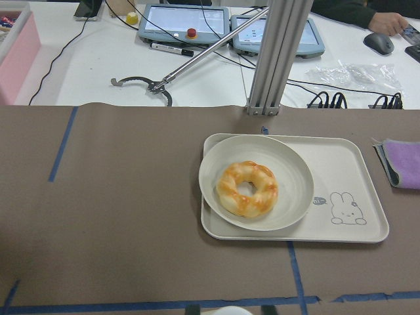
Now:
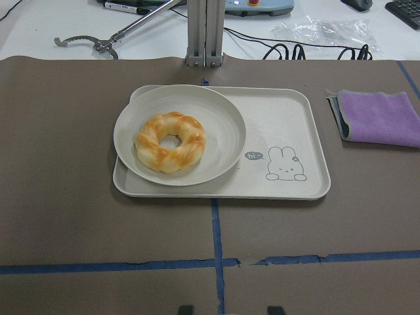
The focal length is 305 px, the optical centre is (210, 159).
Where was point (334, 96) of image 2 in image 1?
[379, 145]
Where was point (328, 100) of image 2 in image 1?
[374, 148]
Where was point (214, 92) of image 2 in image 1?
[278, 142]
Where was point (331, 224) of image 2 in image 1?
[392, 265]
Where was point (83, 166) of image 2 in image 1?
[171, 209]
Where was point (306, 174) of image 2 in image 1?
[365, 219]
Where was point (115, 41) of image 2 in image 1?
[167, 82]
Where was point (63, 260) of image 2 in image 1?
[169, 297]
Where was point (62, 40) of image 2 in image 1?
[118, 80]
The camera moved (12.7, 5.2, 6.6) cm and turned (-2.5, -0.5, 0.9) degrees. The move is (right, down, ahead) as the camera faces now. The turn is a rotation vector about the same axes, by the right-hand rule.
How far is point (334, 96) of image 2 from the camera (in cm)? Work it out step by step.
In image 1: (379, 145)
Lens distortion: small
With the camera's turn undone = (379, 145) rotated by (2.5, 0.5, -0.9) degrees = (383, 129)
Parallax in x = 383 - 334 = 49 px
Pixels from centre = 383 - 210 = 173 px
Depth = (focal length * move right - pixels from centre * move ahead) / parallax = (305 * 12.7 - 173 * 6.6) / 49 = (3873.5 - 1141.8) / 49 = 2731.7 / 49 = 55.7 cm
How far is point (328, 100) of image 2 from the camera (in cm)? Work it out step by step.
In image 1: (374, 148)
Lens distortion: small
With the camera's turn undone = (374, 148) rotated by (2.5, 0.5, -0.9) degrees = (378, 132)
Parallax in x = 378 - 328 = 50 px
Pixels from centre = 378 - 210 = 168 px
Depth = (focal length * move right - pixels from centre * move ahead) / parallax = (305 * 12.7 - 168 * 6.6) / 50 = (3873.5 - 1108.8) / 50 = 2764.7 / 50 = 55.3 cm
